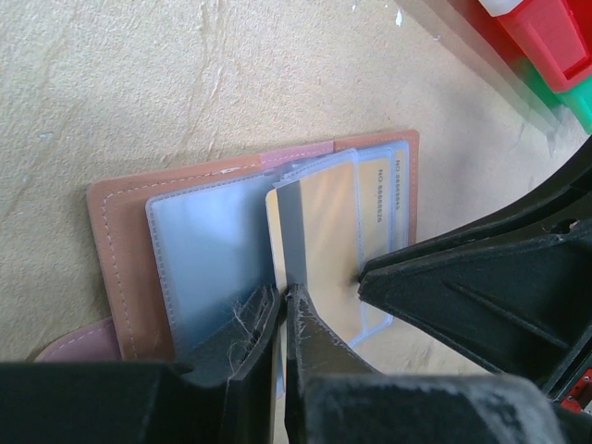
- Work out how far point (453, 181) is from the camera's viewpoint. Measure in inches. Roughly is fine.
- 10 inches
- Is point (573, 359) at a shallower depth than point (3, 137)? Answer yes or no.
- no
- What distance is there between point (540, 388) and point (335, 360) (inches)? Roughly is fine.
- 4 inches
